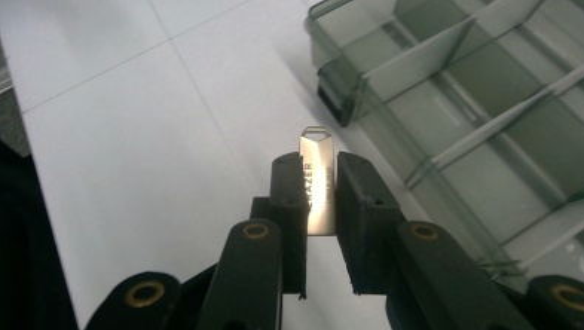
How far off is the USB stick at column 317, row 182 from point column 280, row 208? roughly 26 mm
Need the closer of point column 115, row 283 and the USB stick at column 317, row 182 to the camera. The closer one is the USB stick at column 317, row 182.
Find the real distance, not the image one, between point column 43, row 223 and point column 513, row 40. Close to 331 mm.
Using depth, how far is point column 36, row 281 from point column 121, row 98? Estimated: 131 mm.
